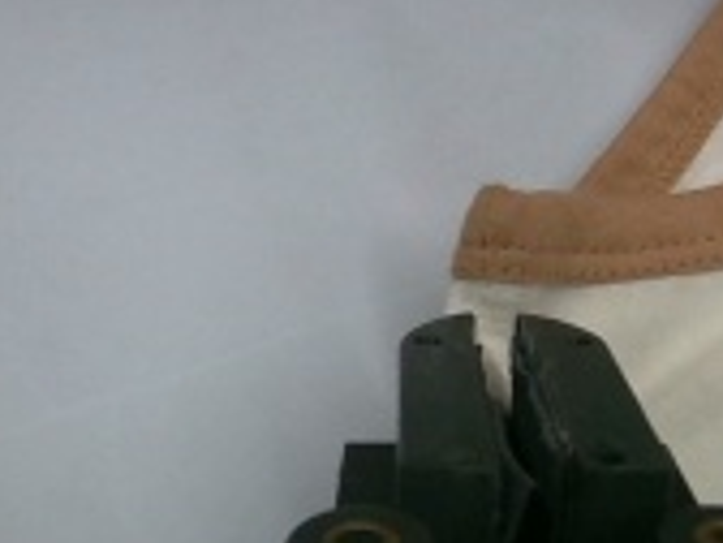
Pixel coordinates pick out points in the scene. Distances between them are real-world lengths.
est. distance point [501, 217] to point [101, 467] = 6 cm
est. distance point [656, 105] to point [583, 463] = 8 cm
est. distance point [208, 282] to point [656, 53] = 8 cm
estimated depth of point [712, 510] = 7 cm
sensor-to-point [101, 467] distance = 12 cm
camera range to point [656, 105] = 14 cm
